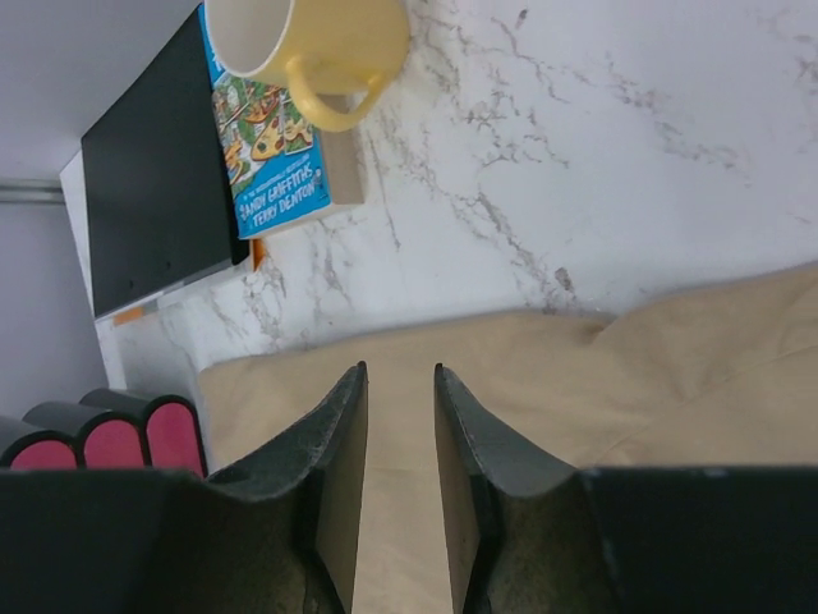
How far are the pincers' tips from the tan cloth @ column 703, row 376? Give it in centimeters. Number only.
16.4

